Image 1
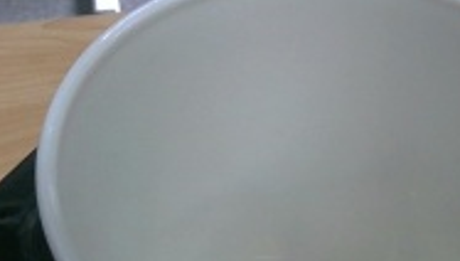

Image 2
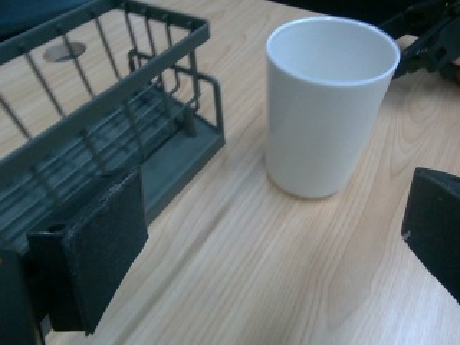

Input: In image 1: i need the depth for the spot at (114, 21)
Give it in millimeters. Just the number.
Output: 363
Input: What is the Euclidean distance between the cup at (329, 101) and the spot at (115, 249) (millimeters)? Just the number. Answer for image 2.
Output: 122
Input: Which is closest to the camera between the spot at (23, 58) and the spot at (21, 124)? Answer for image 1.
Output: spot at (21, 124)
